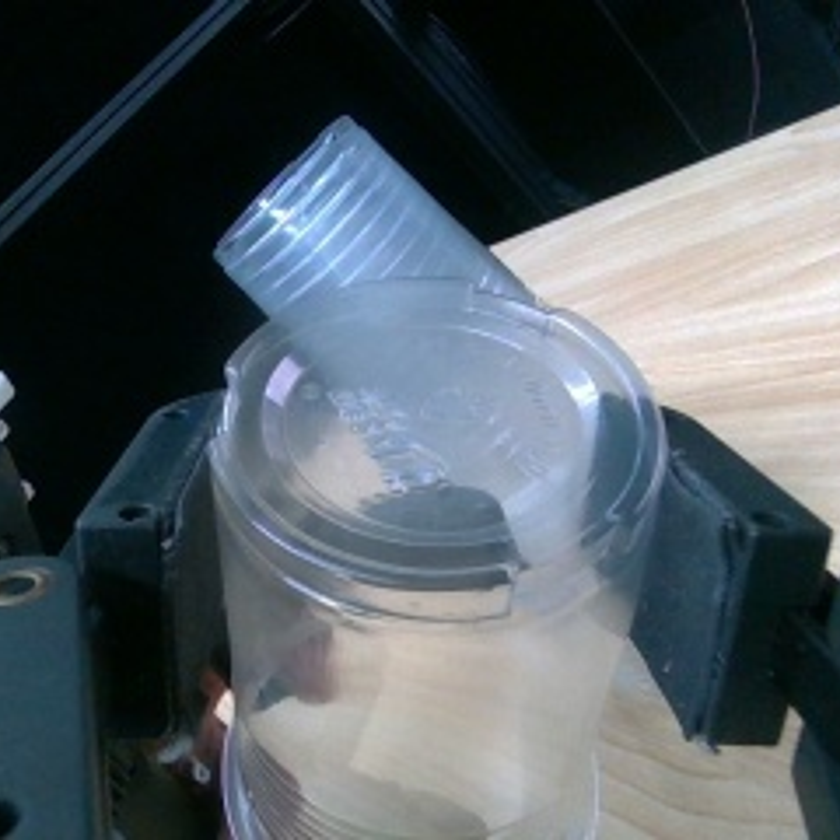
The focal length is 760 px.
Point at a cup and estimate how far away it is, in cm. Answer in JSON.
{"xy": [439, 439], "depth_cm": 8.8}
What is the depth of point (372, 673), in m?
0.080
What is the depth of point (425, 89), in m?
1.369
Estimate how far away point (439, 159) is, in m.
1.440
